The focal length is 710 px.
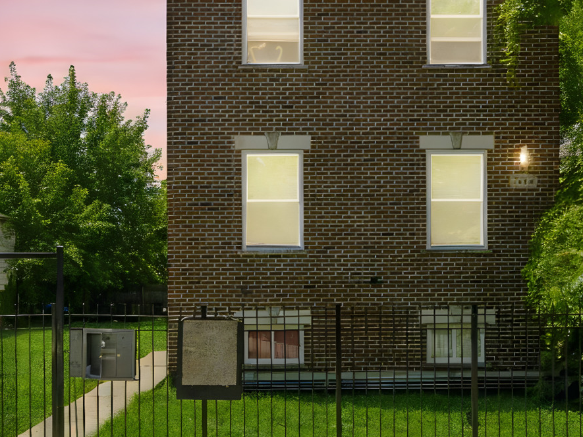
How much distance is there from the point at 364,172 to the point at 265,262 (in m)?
2.41

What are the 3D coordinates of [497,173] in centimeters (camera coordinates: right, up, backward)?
(374, 82, -1287)

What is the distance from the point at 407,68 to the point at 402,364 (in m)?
5.32

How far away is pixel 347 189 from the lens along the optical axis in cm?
1284

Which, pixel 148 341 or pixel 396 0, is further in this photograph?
pixel 148 341

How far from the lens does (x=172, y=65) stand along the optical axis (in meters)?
12.7

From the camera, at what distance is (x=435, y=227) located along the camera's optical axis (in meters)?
13.0

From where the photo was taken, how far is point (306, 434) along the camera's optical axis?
9.69 meters

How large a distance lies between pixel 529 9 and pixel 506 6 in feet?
2.03

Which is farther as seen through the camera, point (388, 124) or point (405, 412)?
point (388, 124)

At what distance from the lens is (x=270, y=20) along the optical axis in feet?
42.0

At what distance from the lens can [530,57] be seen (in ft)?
42.0

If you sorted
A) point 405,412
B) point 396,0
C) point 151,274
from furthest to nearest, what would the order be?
point 151,274 → point 396,0 → point 405,412

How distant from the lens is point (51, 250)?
2782cm

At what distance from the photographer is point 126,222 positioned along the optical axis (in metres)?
34.4

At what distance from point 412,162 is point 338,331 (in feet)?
18.9

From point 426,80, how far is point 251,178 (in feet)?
12.0

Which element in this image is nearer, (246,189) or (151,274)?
(246,189)

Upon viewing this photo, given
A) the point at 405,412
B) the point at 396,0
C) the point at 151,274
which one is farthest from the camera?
the point at 151,274

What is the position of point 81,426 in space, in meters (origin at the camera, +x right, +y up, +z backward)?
(-3.05, -3.01, -10.67)

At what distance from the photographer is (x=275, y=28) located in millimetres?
12823

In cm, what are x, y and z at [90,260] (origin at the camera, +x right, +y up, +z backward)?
(-831, -173, -2989)

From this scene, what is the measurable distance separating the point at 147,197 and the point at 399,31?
80.7 feet
